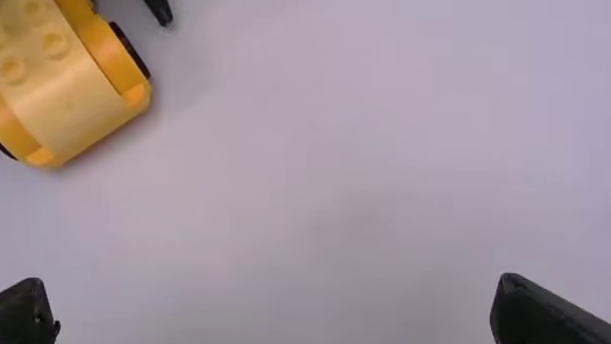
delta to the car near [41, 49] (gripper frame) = 80mm to the left, 31mm up, 83mm forward
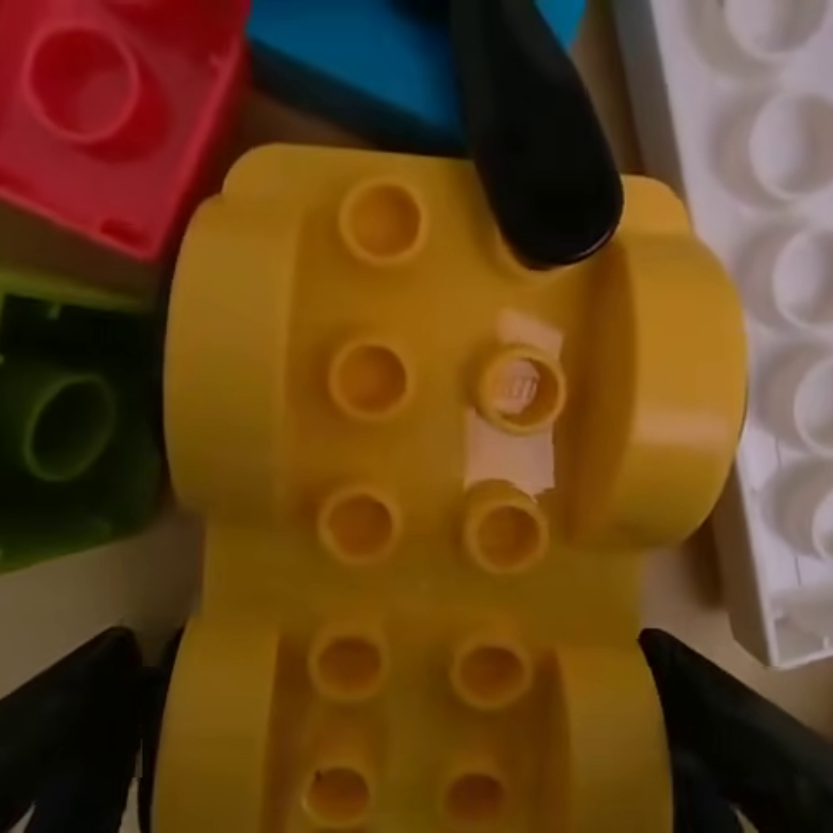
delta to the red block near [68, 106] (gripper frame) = 38mm to the left, 71mm up, 19mm forward
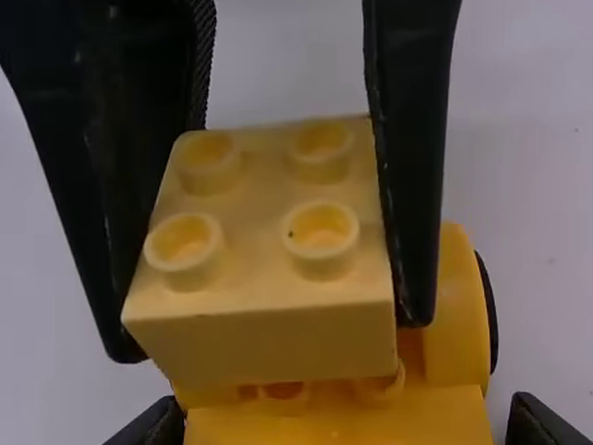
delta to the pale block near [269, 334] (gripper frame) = 10mm to the left, 34mm up, 18mm back
